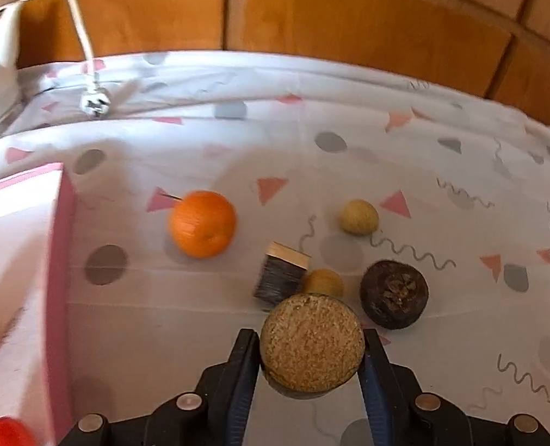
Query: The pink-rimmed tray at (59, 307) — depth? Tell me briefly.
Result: In this image, the depth of the pink-rimmed tray at (59, 307) is roughly 0.155 metres.
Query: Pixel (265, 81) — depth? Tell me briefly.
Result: In this image, the depth of pixel (265, 81) is roughly 0.359 metres.
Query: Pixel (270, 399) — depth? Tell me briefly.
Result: In this image, the depth of pixel (270, 399) is roughly 0.150 metres.
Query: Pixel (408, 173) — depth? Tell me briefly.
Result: In this image, the depth of pixel (408, 173) is roughly 0.289 metres.
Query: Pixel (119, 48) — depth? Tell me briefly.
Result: In this image, the depth of pixel (119, 48) is roughly 0.368 metres.
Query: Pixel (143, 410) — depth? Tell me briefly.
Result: In this image, the depth of pixel (143, 410) is roughly 0.137 metres.
